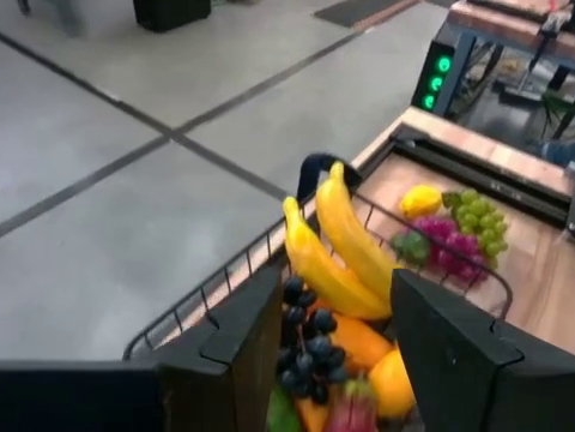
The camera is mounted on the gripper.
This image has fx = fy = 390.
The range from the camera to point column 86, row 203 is 1.72 meters.
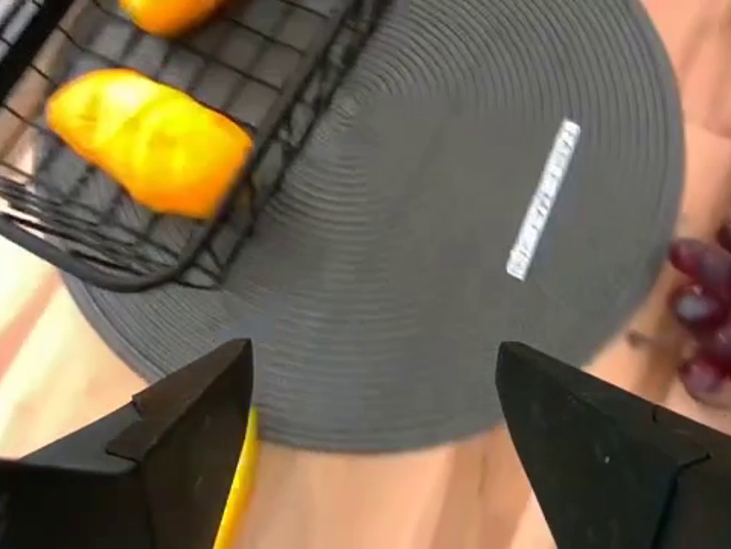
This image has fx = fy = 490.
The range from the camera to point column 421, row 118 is 0.28 meters.
